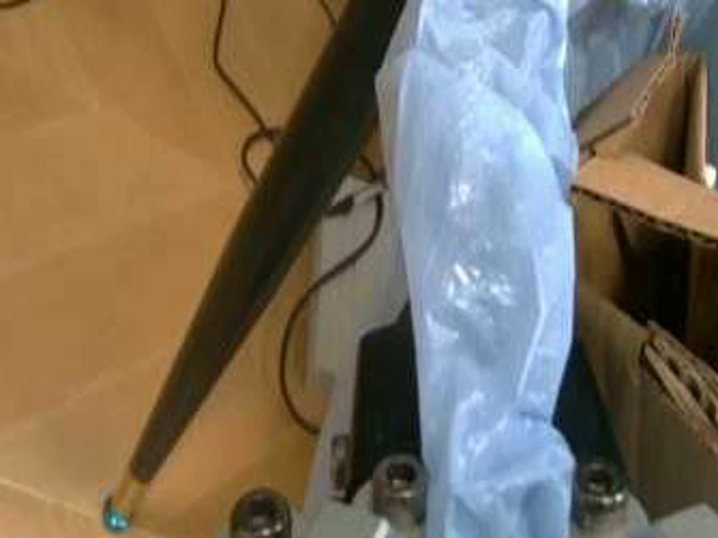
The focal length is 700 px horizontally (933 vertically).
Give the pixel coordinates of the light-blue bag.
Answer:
[472,438]

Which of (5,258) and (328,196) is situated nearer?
(328,196)

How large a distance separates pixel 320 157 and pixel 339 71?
0.049 metres

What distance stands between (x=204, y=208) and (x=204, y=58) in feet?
0.669

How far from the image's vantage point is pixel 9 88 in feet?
3.007

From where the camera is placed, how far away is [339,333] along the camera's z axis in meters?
0.915

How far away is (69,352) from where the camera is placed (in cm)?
81.5

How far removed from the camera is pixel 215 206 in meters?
0.971

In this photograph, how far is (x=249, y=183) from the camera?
100.8cm

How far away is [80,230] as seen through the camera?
88.0 cm

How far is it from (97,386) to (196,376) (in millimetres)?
291

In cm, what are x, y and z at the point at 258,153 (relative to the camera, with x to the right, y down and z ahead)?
(-14.3, -12.5, 103.2)

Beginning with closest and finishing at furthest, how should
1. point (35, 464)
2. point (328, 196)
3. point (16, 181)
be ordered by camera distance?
point (328, 196) < point (35, 464) < point (16, 181)

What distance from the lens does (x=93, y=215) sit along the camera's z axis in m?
0.894

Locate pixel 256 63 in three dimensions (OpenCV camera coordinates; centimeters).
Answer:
(-15.6, -23.8, 110.3)

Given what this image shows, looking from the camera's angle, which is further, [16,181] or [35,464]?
[16,181]

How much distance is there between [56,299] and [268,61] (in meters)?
0.446

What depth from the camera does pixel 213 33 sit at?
1.091 metres
